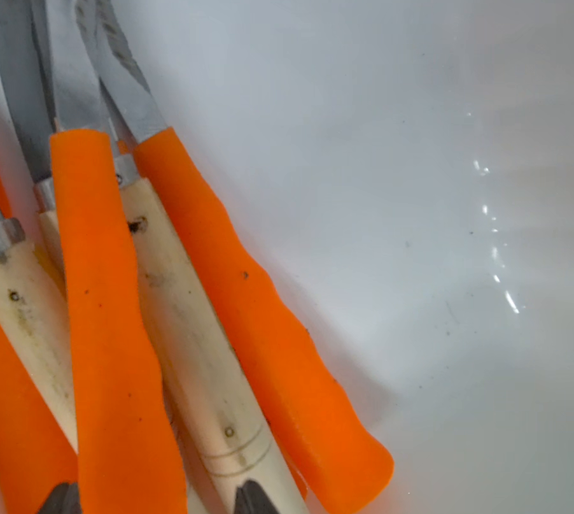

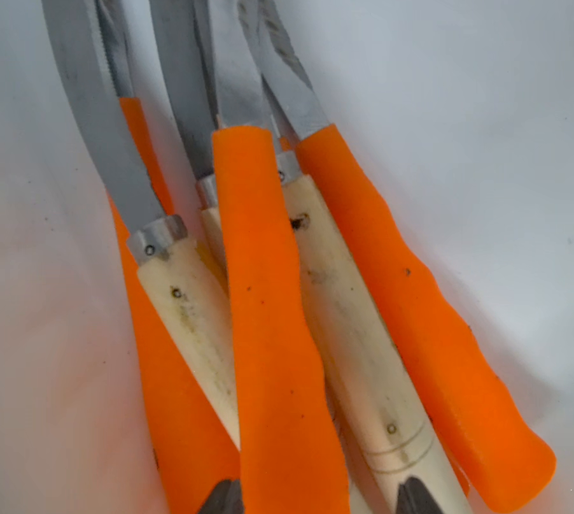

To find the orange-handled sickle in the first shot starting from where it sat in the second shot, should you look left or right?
left
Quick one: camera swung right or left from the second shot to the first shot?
right
